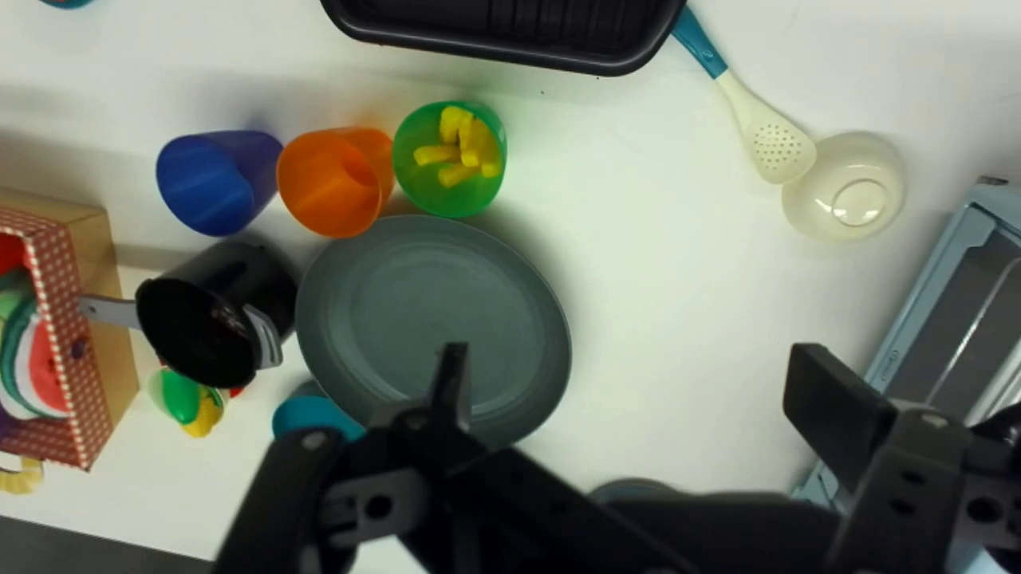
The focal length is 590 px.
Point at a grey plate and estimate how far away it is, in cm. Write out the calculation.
Position in the image: (435, 318)
Endpoints: (296, 302), (571, 350)
Span in pixels = √((571 − 296)² + (350 − 302)²) = 279 px
True span ≈ 25.0 cm
Depth = focal length × true span ÷ span in pixels = 590 × 25.0 ÷ 279 = 52.9 cm
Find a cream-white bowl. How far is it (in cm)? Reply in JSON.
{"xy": [845, 187], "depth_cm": 42.0}
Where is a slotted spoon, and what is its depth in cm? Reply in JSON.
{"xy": [778, 148], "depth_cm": 41.1}
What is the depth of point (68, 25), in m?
0.462
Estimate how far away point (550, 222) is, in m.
0.476
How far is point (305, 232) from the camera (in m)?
0.520
